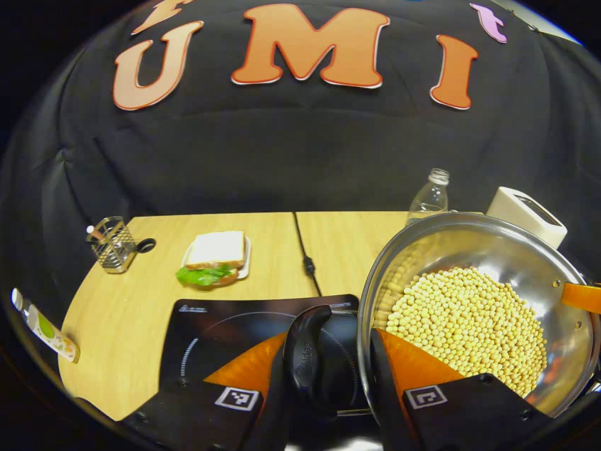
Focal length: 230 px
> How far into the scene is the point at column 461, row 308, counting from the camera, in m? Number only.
0.153
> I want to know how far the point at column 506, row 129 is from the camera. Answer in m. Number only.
0.421
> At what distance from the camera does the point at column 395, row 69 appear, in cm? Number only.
36.8
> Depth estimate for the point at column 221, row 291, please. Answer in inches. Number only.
13.1
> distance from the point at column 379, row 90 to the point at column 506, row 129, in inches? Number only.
17.9
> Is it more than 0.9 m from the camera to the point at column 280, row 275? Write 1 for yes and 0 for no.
0
